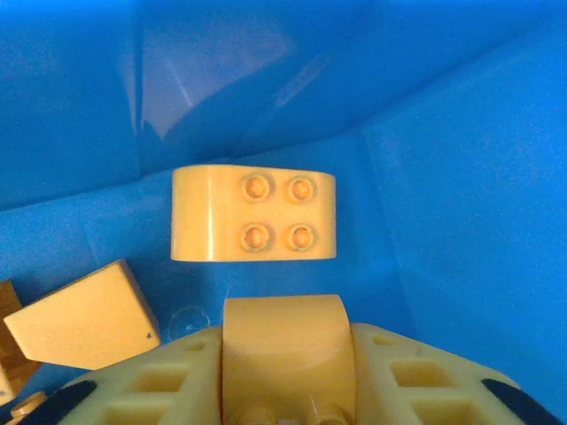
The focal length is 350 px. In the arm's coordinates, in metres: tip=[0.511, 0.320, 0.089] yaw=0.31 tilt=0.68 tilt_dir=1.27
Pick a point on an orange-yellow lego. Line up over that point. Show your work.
Orange-yellow lego: pixel (283, 341)
Spot straight below the gripper: (288, 343)
Error right in the picture ≈ -0.005 m
Error up in the picture ≈ 0.003 m
Picture right, in the arm's axes = (cos(yaw), sin(yaw)) = (cos(0.31), sin(0.31)) = (0.952, 0.305)
Picture up, in the arm's axes = (-sin(yaw), cos(yaw)) = (-0.305, 0.952)
Move = error right · picture right + error up · picture up = -0.005 · (0.952, 0.305) + 0.003 · (-0.305, 0.952) = (-0.006, 0.001) m
New position = tip + move = (0.511, 0.320) + (-0.006, 0.001) = (0.505, 0.321) m
Length of the move = √((-0.006)² + 0.001²) = 0.006 m
Already lined up (within 0.02 m)? 0.006 < 0.02, so yes
